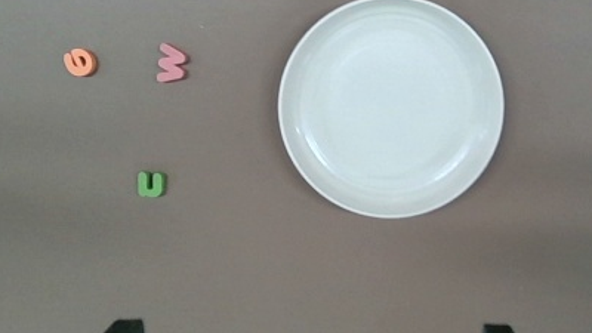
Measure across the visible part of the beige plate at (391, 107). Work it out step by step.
True size: about 20.1 cm
Opposite edges: (277, 107), (505, 107)
Size in pixels = 505 - 277 = 228 px
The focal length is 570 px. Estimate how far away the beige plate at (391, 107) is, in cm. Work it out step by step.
Depth = focal length * true size / size in pixels = 570 * 20.1 / 228 = 50.2 cm
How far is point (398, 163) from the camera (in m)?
0.53
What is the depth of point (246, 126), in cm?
53.8
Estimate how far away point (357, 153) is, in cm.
53.2
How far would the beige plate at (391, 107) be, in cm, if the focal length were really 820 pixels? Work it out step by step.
Depth = focal length * true size / size in pixels = 820 * 20.1 / 228 = 72.3 cm
